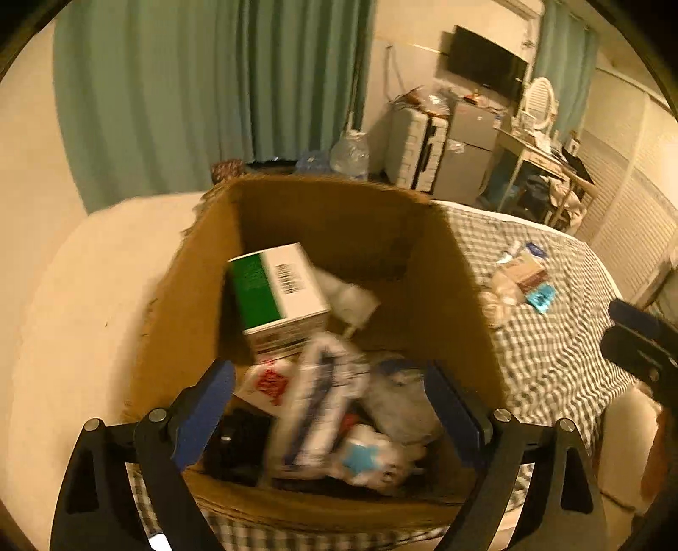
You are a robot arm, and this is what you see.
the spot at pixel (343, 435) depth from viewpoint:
6.8 inches
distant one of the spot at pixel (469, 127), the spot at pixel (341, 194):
the spot at pixel (469, 127)
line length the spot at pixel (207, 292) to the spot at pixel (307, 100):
74.9 inches
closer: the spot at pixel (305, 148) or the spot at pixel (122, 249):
the spot at pixel (122, 249)
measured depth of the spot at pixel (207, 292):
8.5 inches
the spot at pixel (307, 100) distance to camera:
60.1 inches
